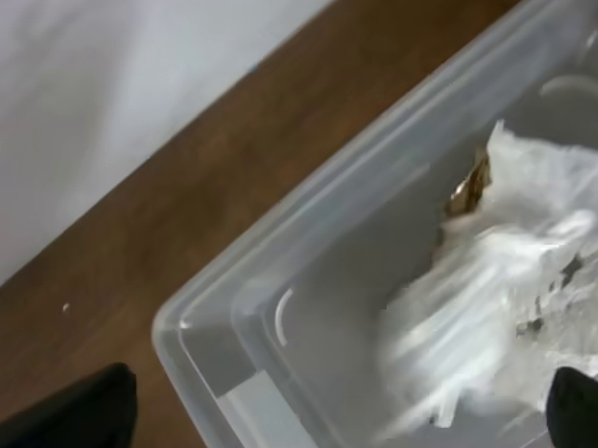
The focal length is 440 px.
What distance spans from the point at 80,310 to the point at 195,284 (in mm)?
181

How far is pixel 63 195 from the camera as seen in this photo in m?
0.348

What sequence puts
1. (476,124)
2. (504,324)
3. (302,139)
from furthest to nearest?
(302,139) → (476,124) → (504,324)

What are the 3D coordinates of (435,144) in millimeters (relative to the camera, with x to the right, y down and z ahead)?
(97, -56, 303)

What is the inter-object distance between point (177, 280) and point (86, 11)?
0.638 feet

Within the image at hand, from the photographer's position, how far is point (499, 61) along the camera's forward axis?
0.960 feet

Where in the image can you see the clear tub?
[251,392]

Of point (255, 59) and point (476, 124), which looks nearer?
point (476, 124)

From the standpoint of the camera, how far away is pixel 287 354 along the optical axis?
31.8 cm

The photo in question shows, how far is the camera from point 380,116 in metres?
0.313

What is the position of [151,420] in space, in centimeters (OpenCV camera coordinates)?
(-11.2, 15.1, 34.4)

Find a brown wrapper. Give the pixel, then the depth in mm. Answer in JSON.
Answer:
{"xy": [468, 189], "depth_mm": 277}

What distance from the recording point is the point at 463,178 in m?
0.294

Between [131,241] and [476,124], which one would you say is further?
[131,241]

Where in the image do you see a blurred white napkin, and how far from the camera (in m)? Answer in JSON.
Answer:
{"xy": [546, 303], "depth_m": 0.232}

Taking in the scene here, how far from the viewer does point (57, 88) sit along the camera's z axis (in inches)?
10.28

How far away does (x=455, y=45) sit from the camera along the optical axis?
30.8 cm

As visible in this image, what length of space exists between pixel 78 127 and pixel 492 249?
0.888ft

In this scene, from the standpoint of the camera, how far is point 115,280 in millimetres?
368

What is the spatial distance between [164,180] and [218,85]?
0.088 m
